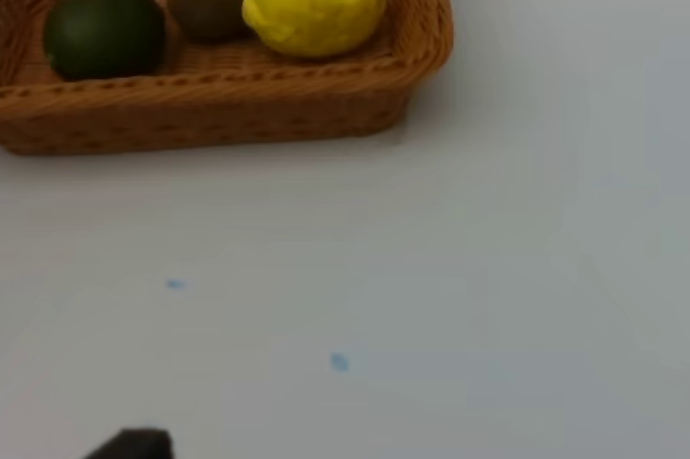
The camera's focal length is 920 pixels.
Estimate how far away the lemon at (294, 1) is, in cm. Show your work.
Real size ≈ 8.4 cm
Opposite edges: (245, 1), (385, 1)
Size in the image = 385 - 245 = 140 px
Distance = focal length · real size / size in the image = 920 · 8.4 / 140 = 55.2 cm
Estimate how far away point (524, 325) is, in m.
0.459
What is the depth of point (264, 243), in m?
0.497
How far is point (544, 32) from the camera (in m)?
0.626
